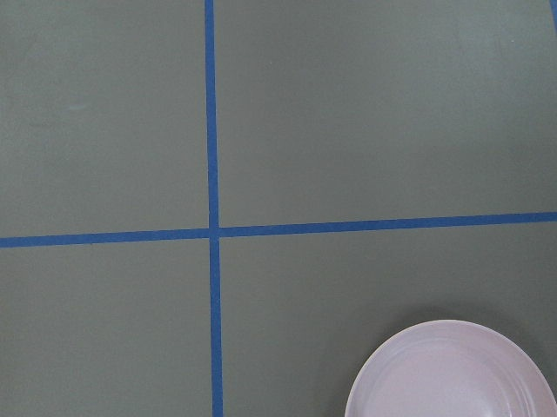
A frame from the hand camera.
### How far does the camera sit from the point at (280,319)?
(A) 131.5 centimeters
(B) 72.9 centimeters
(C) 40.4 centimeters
C

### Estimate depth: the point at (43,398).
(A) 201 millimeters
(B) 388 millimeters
B

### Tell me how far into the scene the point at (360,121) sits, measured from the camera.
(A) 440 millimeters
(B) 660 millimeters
A

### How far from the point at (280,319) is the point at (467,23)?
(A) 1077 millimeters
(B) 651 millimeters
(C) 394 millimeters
C

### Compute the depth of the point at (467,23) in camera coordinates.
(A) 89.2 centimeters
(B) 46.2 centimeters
B

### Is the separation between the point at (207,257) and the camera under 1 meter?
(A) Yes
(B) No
A

